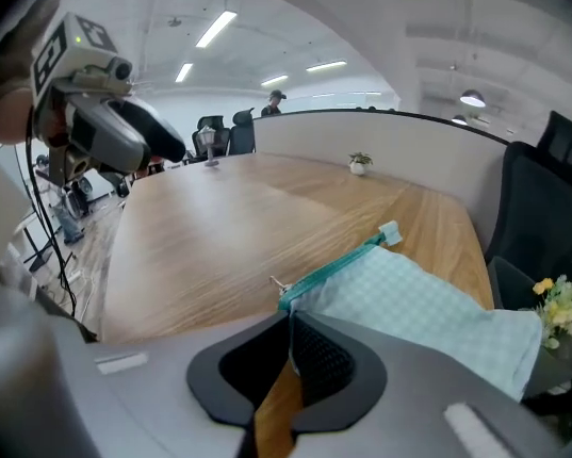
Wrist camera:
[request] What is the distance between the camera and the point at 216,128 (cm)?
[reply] roughly 168.4 cm
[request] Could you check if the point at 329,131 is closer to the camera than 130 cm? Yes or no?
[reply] yes
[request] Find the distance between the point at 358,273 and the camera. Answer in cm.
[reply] roughly 15.0 cm
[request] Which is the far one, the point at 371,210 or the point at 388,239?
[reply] the point at 371,210
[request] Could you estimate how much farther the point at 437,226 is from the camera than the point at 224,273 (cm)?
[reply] roughly 7.1 cm
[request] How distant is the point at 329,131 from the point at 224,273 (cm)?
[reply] roughly 77.7 cm
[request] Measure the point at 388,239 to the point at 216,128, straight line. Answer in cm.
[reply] roughly 214.8 cm
